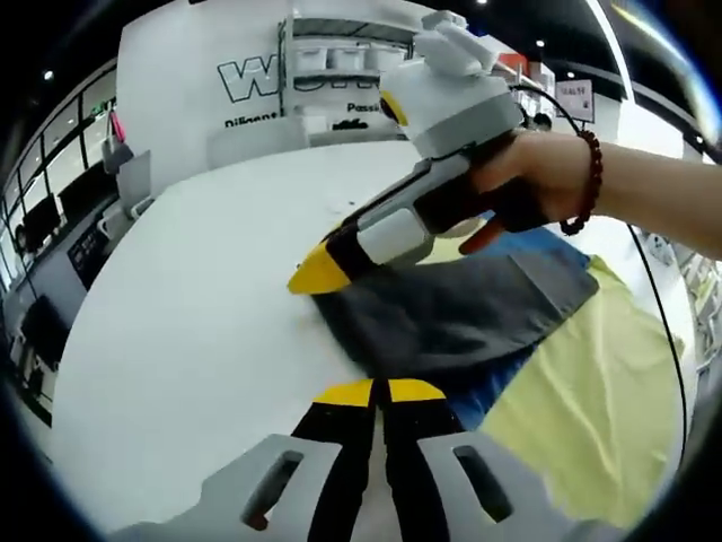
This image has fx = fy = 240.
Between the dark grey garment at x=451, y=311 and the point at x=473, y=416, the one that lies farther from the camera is the dark grey garment at x=451, y=311.
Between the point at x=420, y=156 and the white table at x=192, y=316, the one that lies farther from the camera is the point at x=420, y=156.
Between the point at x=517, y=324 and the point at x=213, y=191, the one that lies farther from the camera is the point at x=213, y=191.
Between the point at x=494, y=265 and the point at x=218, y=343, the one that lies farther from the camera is the point at x=494, y=265.
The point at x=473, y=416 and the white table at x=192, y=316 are 22.9 cm apart.
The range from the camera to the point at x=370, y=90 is 214.8 cm.
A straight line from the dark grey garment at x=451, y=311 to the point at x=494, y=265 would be 8.7 cm long.
